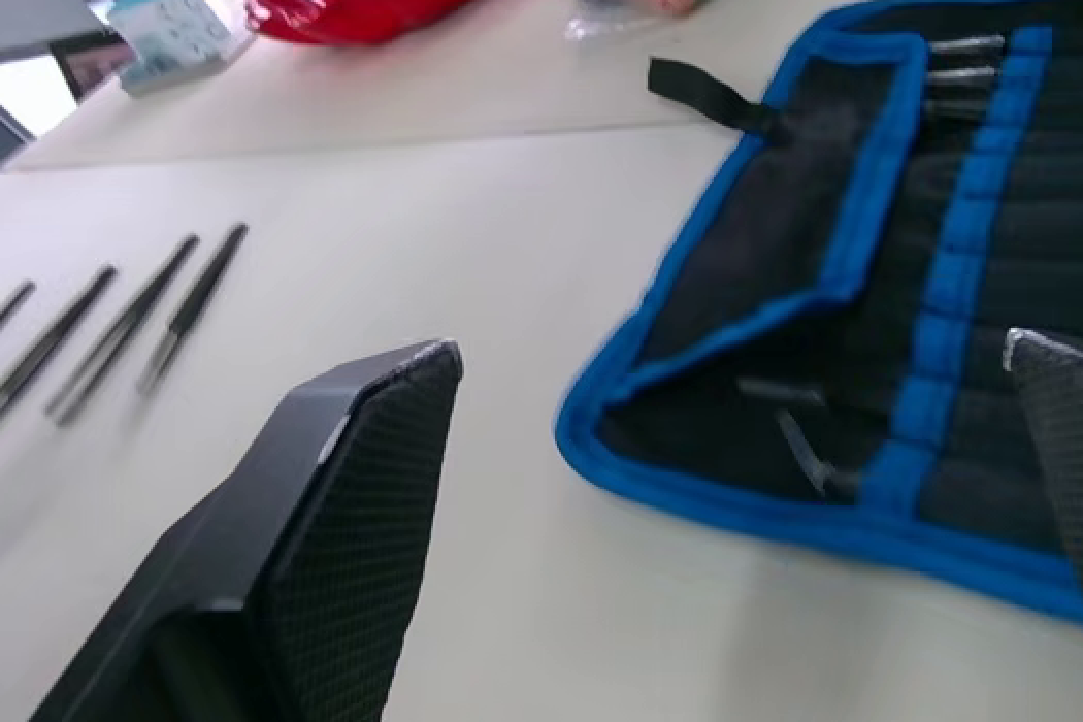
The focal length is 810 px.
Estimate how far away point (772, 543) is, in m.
0.168
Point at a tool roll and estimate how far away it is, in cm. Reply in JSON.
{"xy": [1075, 157], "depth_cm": 20.0}
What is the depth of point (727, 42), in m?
0.327
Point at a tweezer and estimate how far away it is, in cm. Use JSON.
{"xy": [71, 399], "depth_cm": 35.1}
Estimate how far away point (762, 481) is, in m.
0.174
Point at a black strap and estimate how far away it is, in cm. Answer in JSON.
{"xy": [681, 81], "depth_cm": 30.9}
